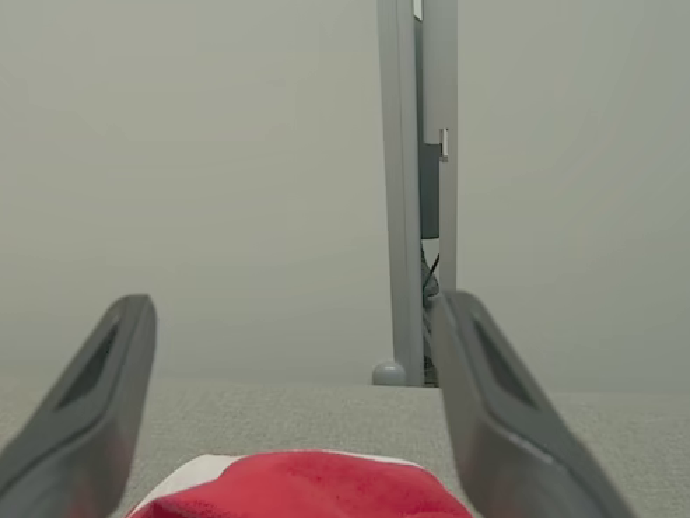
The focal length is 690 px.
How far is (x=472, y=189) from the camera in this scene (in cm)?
71.0

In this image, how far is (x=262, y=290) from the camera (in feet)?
2.472

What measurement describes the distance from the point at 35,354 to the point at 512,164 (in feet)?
1.922

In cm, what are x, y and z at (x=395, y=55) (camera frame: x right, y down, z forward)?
(4.7, -19.6, 66.8)

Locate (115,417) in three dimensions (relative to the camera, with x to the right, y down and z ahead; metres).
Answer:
(-0.027, 0.019, 0.080)

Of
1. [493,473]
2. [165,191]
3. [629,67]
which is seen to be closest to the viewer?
[493,473]

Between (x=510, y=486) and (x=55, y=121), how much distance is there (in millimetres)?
732

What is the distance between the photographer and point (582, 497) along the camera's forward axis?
73 mm

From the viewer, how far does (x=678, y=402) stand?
45.5cm

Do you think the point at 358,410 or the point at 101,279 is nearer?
the point at 358,410

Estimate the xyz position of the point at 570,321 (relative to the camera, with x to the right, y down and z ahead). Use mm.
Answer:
(234, 66, 745)

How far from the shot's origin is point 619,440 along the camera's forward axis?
406mm

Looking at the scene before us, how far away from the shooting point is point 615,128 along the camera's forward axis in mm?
673

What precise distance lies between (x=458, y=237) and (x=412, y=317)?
0.101 meters

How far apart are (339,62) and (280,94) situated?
2.60 inches

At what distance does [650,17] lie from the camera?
0.637 metres

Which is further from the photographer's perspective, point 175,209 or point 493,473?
point 175,209

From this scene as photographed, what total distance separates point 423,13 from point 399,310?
0.998 ft

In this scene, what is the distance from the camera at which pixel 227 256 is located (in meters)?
0.745

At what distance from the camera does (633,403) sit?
45.6cm

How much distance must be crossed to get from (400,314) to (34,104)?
0.453m

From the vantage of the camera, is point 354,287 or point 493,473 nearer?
point 493,473

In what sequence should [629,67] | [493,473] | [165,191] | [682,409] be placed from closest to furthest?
[493,473] < [682,409] < [629,67] < [165,191]
